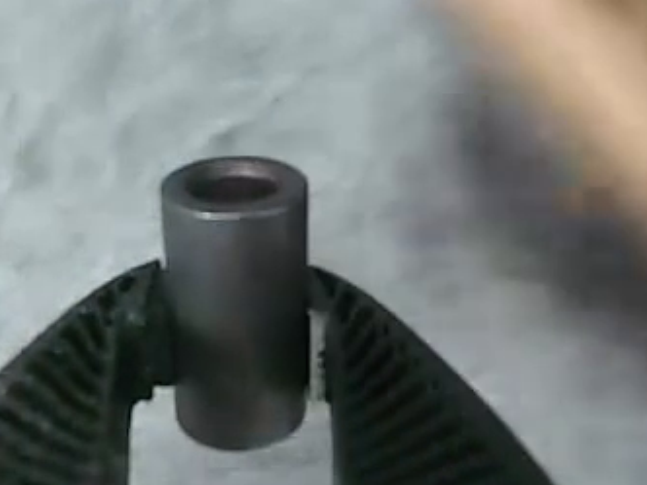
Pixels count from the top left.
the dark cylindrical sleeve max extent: 1.7 inches
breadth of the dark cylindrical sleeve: 0.8 inches
